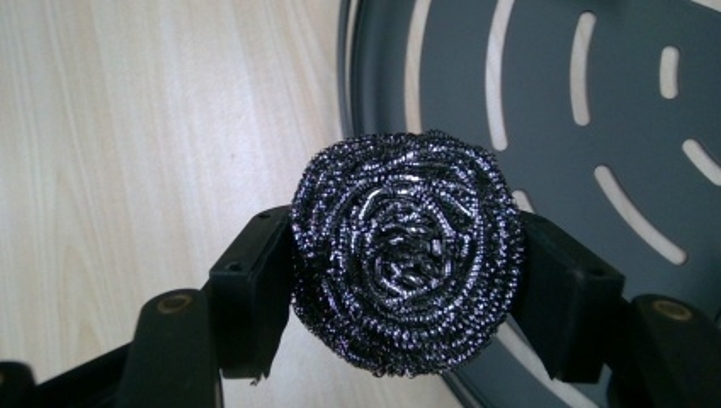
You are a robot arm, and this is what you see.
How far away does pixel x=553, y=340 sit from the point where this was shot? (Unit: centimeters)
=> It's 7.0 cm away.
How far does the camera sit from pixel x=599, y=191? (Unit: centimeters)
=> 17.3 cm, roughly.
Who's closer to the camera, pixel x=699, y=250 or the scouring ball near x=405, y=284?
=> That would be the scouring ball near x=405, y=284.
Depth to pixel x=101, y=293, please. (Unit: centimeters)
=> I'd say 19.9 cm.
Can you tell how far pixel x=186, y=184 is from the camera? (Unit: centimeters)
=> It's 19.8 cm away.
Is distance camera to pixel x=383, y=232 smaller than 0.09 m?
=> Yes
